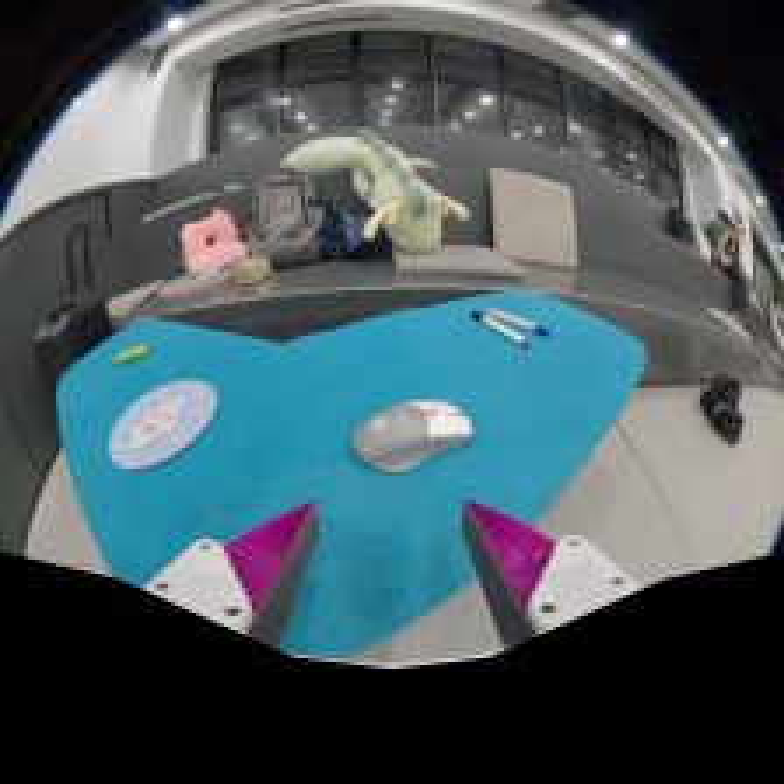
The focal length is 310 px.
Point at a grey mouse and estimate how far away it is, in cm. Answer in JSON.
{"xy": [404, 435], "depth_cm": 29.3}
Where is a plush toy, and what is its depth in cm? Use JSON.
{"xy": [411, 211], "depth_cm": 93.0}
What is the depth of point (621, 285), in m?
1.122
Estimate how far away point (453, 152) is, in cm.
133.7
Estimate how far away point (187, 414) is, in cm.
35.9
